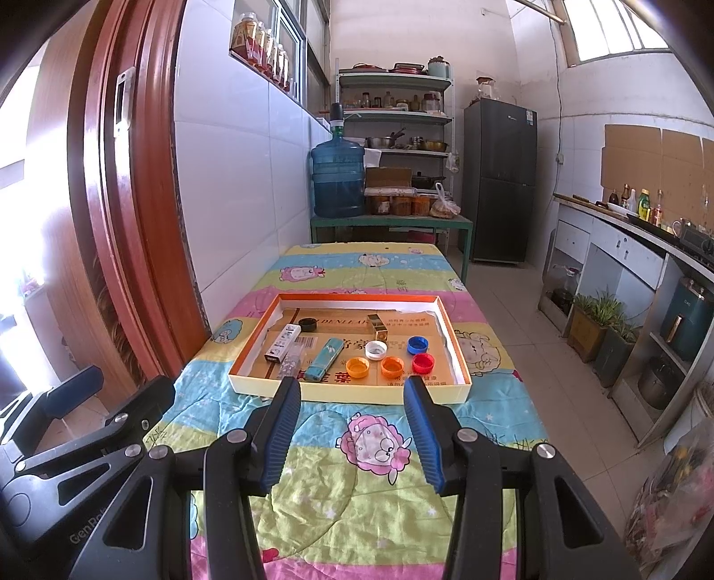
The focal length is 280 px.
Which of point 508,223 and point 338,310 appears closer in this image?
point 338,310

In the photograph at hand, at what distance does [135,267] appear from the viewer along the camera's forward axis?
30.0 centimetres

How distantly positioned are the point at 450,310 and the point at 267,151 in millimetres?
654

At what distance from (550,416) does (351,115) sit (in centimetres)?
251.4

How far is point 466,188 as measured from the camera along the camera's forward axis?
2106mm

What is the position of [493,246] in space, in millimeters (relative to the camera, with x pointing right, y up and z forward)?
(1236, 575, 2147)

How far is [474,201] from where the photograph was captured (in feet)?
6.618

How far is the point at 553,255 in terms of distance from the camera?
132.7 centimetres

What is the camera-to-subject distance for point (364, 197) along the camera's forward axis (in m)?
1.303

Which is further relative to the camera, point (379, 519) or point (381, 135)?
point (381, 135)

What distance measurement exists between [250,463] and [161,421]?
0.312 metres

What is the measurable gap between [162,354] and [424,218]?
1228mm

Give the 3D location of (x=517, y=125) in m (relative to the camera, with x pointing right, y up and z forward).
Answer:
(1.341, 1.532, 1.550)

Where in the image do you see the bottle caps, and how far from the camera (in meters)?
[392, 366], 0.365 meters

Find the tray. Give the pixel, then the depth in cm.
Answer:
(348, 393), 30.4 cm

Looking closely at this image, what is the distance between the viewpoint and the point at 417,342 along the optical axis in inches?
15.83

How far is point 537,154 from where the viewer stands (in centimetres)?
177.1

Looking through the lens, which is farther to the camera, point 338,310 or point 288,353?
point 338,310

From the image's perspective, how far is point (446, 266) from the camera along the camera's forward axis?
71.9 centimetres
